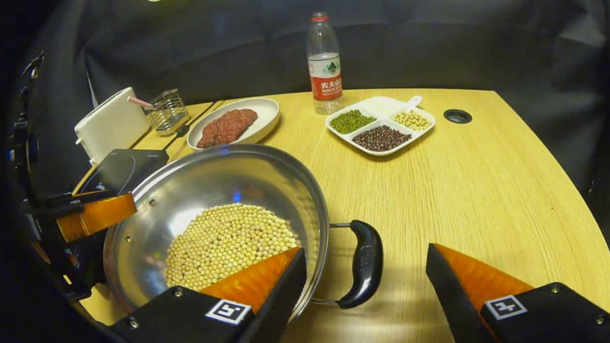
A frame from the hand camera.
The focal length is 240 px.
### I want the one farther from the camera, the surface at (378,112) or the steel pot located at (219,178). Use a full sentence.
Of the surface at (378,112) and the steel pot located at (219,178), the one with the larger depth is the surface at (378,112).

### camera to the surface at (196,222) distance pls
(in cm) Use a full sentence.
The distance from the camera to the surface at (196,222) is 28.2 centimetres.

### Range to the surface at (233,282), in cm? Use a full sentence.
The distance between the lens and the surface at (233,282) is 11.0 centimetres.

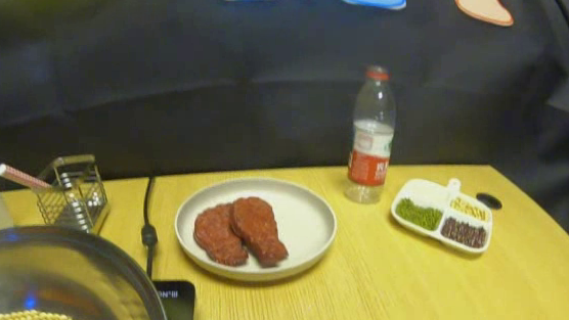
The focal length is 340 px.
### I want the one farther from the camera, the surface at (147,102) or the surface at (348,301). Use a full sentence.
Of the surface at (147,102) and the surface at (348,301), the one with the larger depth is the surface at (147,102).

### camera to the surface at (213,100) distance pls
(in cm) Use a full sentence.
The distance from the camera to the surface at (213,100) is 52.7 centimetres.

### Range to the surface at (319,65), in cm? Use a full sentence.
The distance between the lens and the surface at (319,65) is 54.3 centimetres.

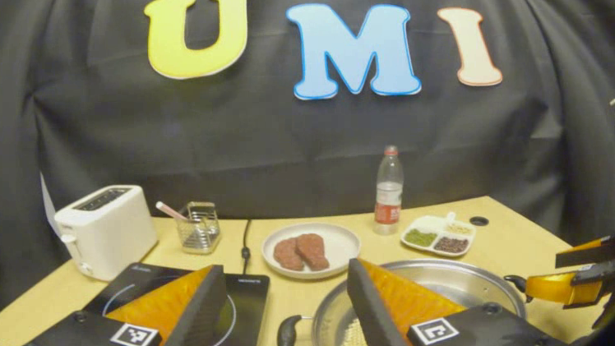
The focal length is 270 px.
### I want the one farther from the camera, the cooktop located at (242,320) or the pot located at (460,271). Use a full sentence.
Of the cooktop located at (242,320) and the pot located at (460,271), the one with the larger depth is the pot.

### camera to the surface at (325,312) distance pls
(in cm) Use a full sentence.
The distance from the camera to the surface at (325,312) is 30.7 centimetres.

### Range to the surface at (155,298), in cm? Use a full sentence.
The distance between the lens and the surface at (155,298) is 9.7 centimetres.

